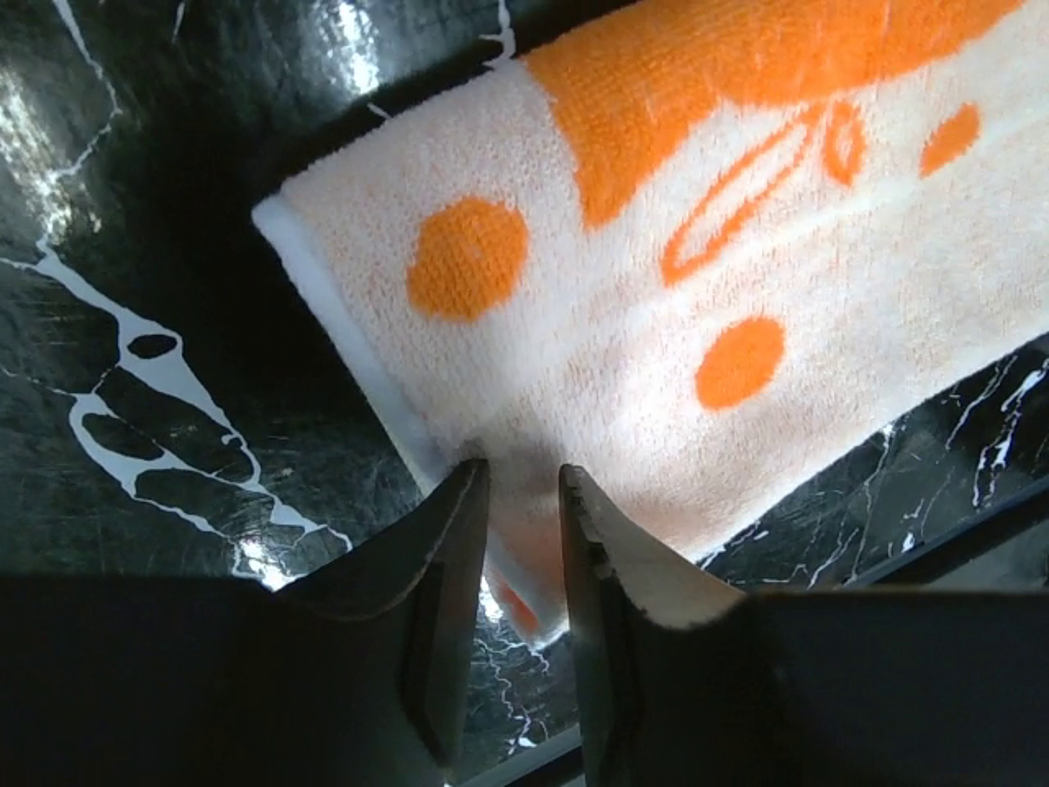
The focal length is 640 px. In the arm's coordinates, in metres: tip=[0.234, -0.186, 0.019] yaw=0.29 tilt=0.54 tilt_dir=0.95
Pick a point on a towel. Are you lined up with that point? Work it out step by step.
Towel: pixel (672, 254)
Going straight down, the gripper lands at: (518, 482)
Gap right in the image ≈ 0.033 m
Gap up in the image ≈ 0.051 m
Image right, in the arm's axes = (cos(yaw), sin(yaw)) = (cos(0.29), sin(0.29)) = (0.958, 0.286)
Image up, in the arm's axes = (-sin(yaw), cos(yaw)) = (-0.286, 0.958)
Move = gap right * image right + gap up * image up = 0.033 * (0.958, 0.286) + 0.051 * (-0.286, 0.958) = (0.017, 0.058) m
Target = tip + move = (0.234, -0.186) + (0.017, 0.058) = (0.251, -0.128) m
Length of the move = sqrt(0.017^2 + 0.058^2) = 0.060 m
Lined up (within 0.02 m)? 0.060 >= 0.02, so no
